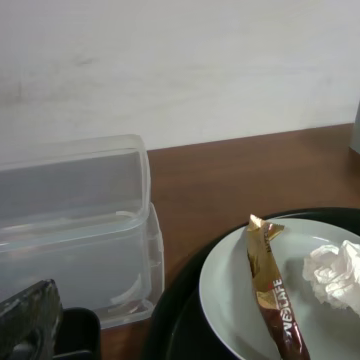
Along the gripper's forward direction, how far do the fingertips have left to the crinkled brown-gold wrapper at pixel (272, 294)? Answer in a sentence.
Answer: The approach-axis offset between the TCP and the crinkled brown-gold wrapper at pixel (272, 294) is 0.131m.
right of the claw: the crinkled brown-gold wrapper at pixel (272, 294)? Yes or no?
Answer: Yes.
